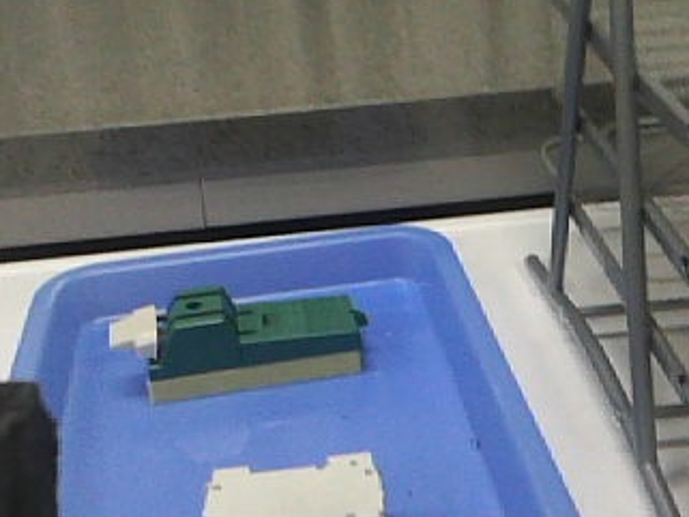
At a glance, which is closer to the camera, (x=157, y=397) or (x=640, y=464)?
(x=640, y=464)

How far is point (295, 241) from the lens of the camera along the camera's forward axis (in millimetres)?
683

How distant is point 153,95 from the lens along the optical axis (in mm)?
767

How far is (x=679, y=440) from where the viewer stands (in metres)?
0.530

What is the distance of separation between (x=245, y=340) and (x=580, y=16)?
24.8 cm

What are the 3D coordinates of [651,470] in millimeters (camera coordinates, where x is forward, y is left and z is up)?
(485, -141, -97)

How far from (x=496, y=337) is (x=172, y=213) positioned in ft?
0.862

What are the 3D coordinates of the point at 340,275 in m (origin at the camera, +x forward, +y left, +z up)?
(0.685, 0.003, -0.011)

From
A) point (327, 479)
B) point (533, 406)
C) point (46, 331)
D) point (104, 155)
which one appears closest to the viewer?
point (327, 479)

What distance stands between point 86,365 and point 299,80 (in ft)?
0.884

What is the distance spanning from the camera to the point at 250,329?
0.591 meters

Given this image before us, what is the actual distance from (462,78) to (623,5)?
315 mm

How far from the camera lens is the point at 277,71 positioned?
0.797 m

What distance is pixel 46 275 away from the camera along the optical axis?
735 mm

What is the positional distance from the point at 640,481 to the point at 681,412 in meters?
0.042

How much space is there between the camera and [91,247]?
76.9 cm

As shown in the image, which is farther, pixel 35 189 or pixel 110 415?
pixel 35 189

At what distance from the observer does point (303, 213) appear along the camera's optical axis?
2.508ft

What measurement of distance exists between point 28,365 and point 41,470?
0.507 m

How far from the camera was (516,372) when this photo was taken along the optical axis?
0.595 meters

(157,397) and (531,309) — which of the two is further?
(531,309)

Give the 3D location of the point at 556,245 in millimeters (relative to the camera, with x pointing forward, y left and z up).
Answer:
(626, -127, 8)

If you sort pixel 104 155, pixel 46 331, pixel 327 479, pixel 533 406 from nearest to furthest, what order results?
pixel 327 479, pixel 533 406, pixel 46 331, pixel 104 155
